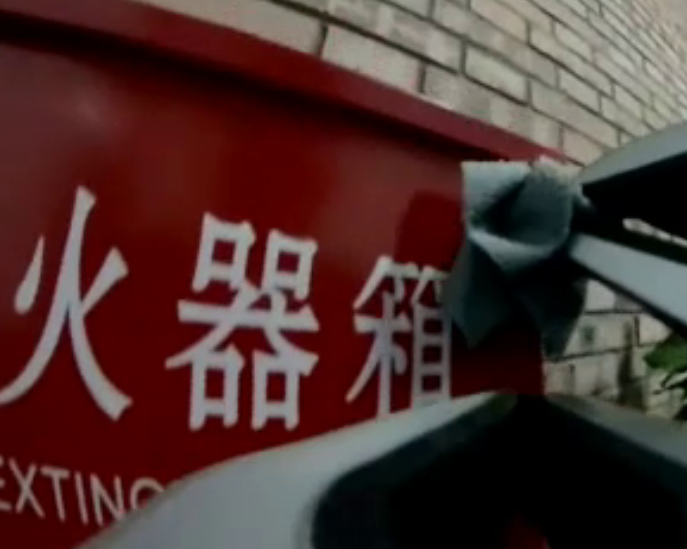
> what depth is pixel column 410, row 400 at
Give it in m. Number only.
0.144
> What depth does the camera see the cloth at pixel column 507, row 250 at, in m? Number only.
0.122
> What's the distance to pixel column 673, row 5 from the camera position, in m? Number only.
0.715
> Determine whether pixel column 307, row 91 is positioned at a distance of less than 0.2 m from the camera. (Y/N)
Y
> how much further back is pixel column 552, row 84 compared to pixel column 236, row 91
Give it in m. Number only.
0.315
> Depth of pixel column 612, row 13 from the viewer, in m? Number only.
0.537
